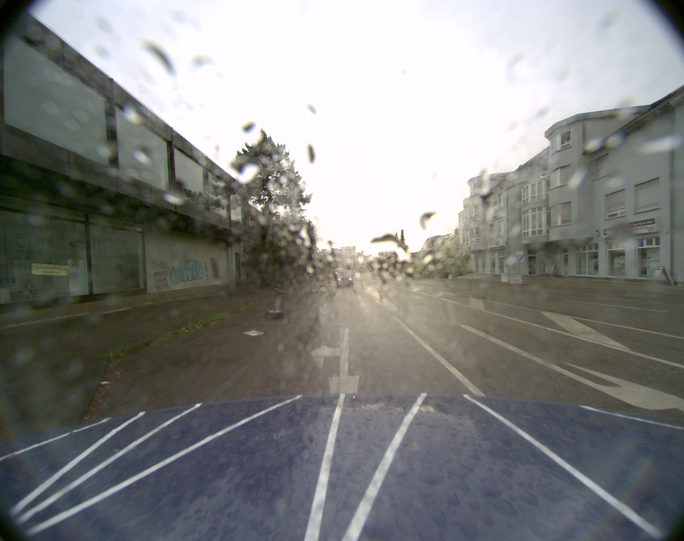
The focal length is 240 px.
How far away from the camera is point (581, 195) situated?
17.6 m

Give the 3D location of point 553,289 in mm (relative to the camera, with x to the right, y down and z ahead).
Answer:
(12902, 989, 14774)

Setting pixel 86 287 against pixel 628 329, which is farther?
pixel 86 287

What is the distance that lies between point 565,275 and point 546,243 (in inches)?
134

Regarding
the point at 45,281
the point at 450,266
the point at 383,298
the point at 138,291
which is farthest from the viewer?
the point at 450,266

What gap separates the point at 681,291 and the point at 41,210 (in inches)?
1031

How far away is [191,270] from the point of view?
13014 mm

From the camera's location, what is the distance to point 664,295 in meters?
10.6

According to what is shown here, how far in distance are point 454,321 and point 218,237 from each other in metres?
13.2

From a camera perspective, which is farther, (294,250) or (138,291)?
(294,250)

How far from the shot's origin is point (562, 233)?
1853cm

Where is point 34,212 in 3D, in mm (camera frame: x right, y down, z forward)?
(-9840, -1920, 7643)

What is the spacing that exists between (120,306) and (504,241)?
2970cm

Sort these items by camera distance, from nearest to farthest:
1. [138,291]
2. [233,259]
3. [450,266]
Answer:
[138,291]
[233,259]
[450,266]

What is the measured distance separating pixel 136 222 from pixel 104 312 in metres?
3.73

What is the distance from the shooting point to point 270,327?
716 centimetres

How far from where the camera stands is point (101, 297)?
32.3ft

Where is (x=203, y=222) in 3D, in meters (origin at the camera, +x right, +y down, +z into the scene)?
(-6.96, -2.50, 11.96)

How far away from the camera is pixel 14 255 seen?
6.26 m

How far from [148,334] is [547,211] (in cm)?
2723

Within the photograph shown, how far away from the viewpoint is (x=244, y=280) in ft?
62.2

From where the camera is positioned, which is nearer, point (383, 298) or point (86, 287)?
point (86, 287)

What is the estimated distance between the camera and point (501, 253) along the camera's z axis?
85.3 feet
